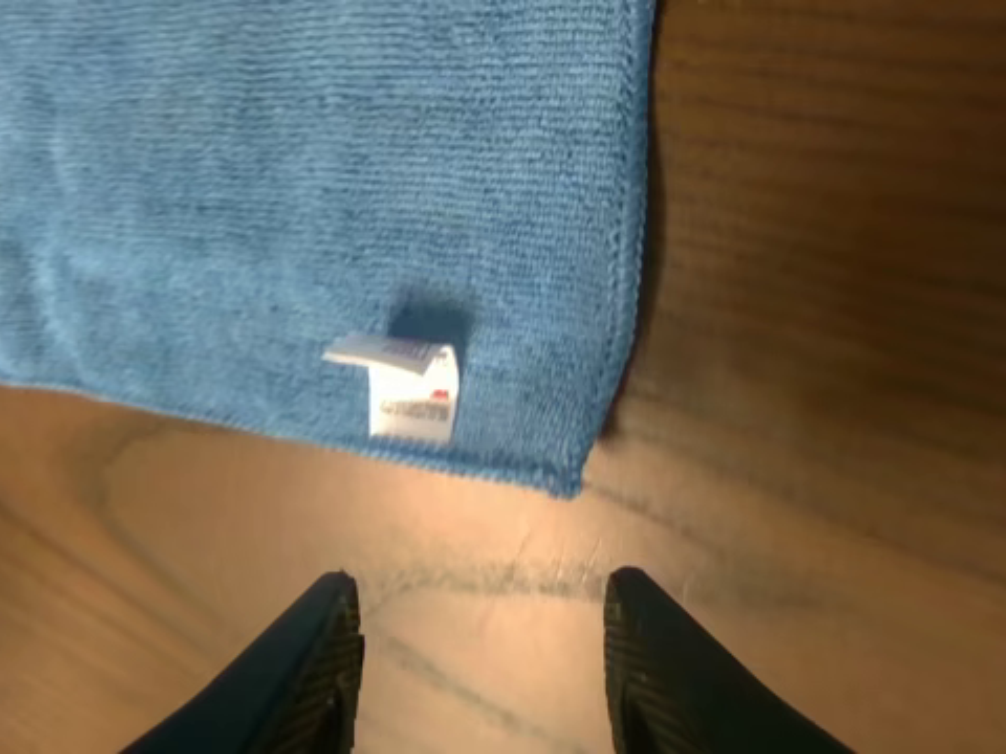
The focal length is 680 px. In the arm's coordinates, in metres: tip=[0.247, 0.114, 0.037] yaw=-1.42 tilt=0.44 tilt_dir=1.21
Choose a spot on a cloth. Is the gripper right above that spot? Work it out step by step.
Cloth: at (151, 189)
Where the gripper would land: (565, 496)
Error right in the image: about -0.104 m
Error up in the image: about 0.061 m
Image right, in the arm's axes = (cos(yaw), sin(yaw)) = (cos(-1.42), sin(-1.42)) = (0.150, -0.989)
Image up, in the arm's axes = (-sin(yaw), cos(yaw)) = (0.989, 0.150)
Move = error right * image right + error up * image up = -0.104 * (0.150, -0.989) + 0.061 * (0.989, 0.150) = (0.045, 0.112) m
Goal = tip + move = (0.247, 0.114) + (0.045, 0.112) = (0.292, 0.226) m
Distance to move = sqrt(0.045^2 + 0.112^2) = 0.121 m
Lined up (within 0.02 m)? 0.121 >= 0.02, so no
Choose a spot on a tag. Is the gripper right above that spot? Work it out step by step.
Tag: at (411, 367)
Where the gripper would land: (565, 496)
Error right in the image: about -0.027 m
Error up in the image: about 0.026 m
Image right, in the arm's axes = (cos(yaw), sin(yaw)) = (cos(-1.42), sin(-1.42)) = (0.150, -0.989)
Image up, in the arm's axes = (-sin(yaw), cos(yaw)) = (0.989, 0.150)
Move = error right * image right + error up * image up = -0.027 * (0.150, -0.989) + 0.026 * (0.989, 0.150) = (0.022, 0.031) m
Goal = tip + move = (0.247, 0.114) + (0.022, 0.031) = (0.269, 0.145) m
Distance to move = sqrt(0.022^2 + 0.031^2) = 0.038 m
Lined up (within 0.02 m)? 0.038 >= 0.02, so no
